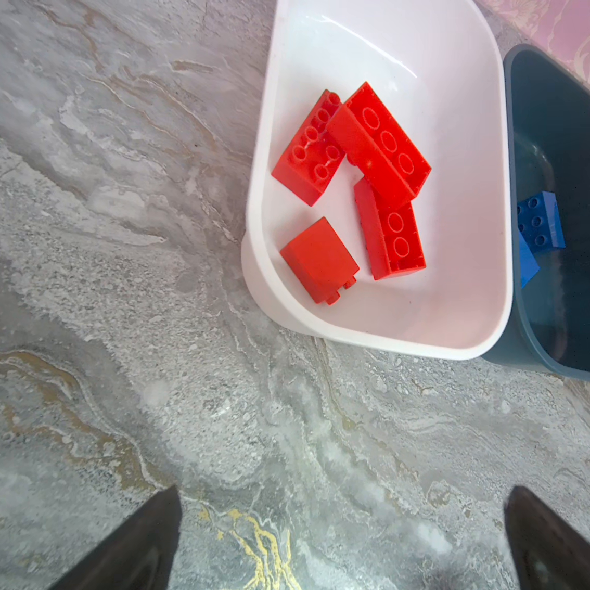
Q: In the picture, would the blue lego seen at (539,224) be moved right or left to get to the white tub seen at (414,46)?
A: Left
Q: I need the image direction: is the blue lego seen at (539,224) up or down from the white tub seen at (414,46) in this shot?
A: Down
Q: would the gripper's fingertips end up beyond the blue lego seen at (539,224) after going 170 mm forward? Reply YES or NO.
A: NO
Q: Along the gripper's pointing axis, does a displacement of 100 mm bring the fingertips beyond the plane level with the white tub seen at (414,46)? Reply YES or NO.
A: NO
